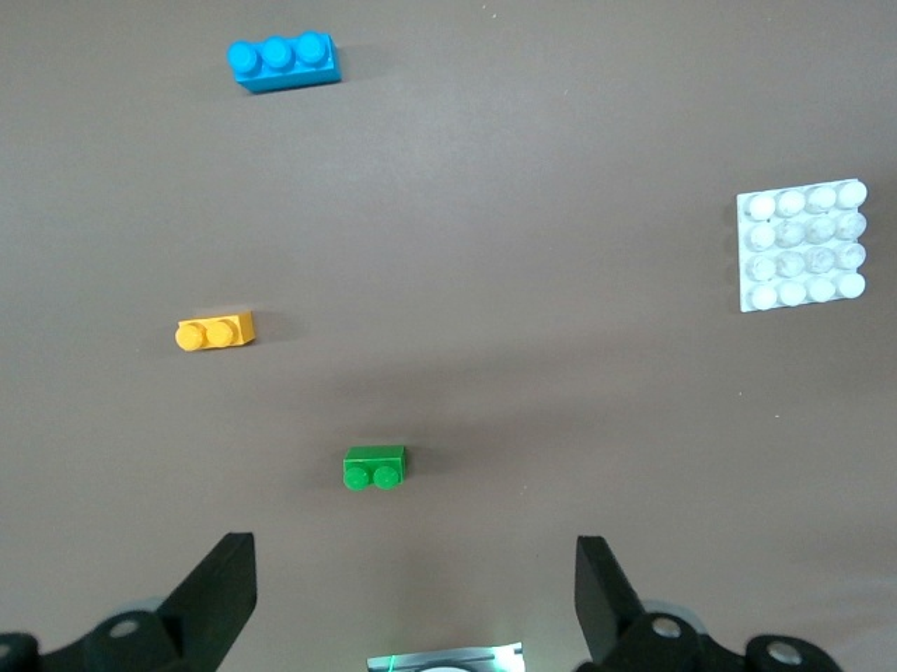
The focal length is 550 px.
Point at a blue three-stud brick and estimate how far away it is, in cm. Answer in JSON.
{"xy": [283, 62], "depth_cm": 49.7}
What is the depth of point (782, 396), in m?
0.616
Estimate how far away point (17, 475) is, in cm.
61.9
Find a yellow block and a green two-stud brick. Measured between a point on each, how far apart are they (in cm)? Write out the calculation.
Yellow block: at (213, 332), depth ≈ 53.7 cm
Green two-stud brick: at (373, 468), depth ≈ 57.8 cm
Difference across the image ≈ 21.0 cm
Depth difference = 57.8 - 53.7 = 4.1 cm
Straight-line distance = sqrt(difference across the image^2 + depth difference^2) = sqrt(21.0^2 + 4.1^2) = 21.4 cm
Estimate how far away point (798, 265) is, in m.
0.572
